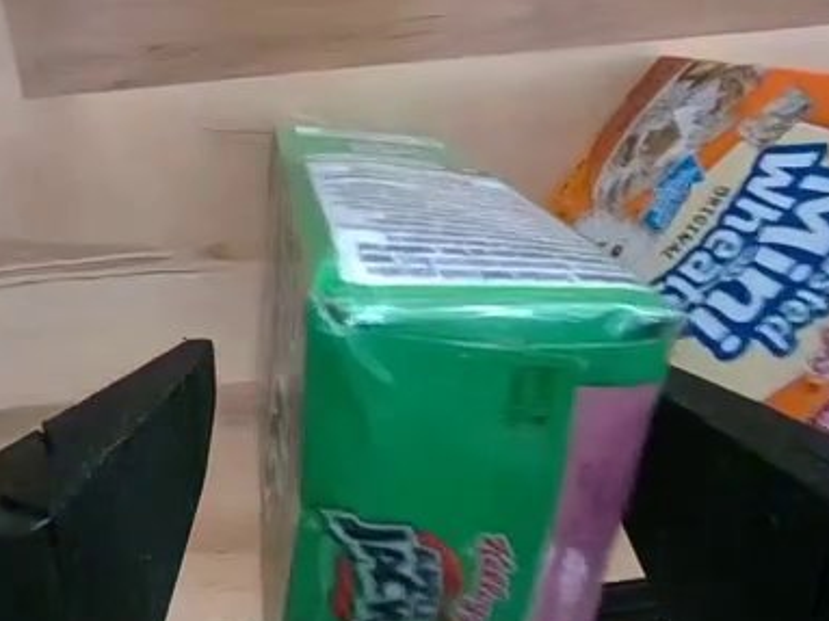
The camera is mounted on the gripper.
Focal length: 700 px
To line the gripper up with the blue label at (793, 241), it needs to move 66 millimeters to the right.
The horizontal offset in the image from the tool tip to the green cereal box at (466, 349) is 2 millimeters to the right.
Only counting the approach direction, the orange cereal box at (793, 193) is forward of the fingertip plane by 22 millimeters.
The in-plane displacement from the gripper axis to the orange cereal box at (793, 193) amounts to 69 millimeters to the right and 21 millimeters up.
